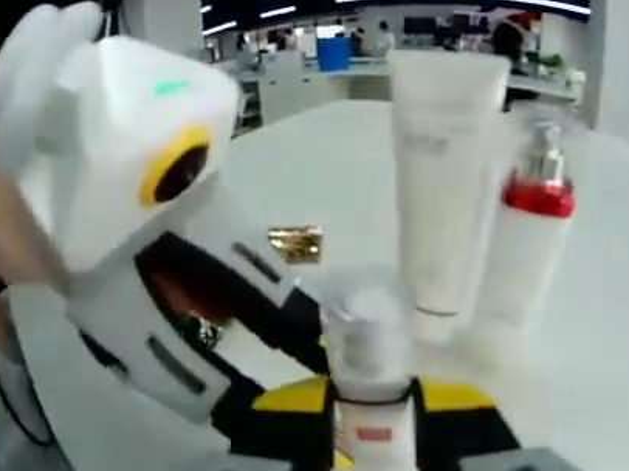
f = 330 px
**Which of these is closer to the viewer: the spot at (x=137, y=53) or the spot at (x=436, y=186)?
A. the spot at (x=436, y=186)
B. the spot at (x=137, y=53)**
B.

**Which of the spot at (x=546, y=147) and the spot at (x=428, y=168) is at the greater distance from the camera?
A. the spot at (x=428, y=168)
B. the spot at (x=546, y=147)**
A.

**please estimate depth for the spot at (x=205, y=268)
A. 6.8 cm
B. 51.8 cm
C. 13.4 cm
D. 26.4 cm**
C.

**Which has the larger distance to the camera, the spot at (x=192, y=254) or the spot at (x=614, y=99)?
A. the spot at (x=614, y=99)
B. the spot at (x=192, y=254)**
A.

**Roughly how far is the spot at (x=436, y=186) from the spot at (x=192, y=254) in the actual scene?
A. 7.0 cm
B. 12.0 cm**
B.

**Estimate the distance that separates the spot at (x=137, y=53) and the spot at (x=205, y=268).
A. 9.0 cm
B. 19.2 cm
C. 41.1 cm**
A.

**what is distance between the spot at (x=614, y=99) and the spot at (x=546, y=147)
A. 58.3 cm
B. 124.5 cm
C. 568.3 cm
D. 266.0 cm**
D.

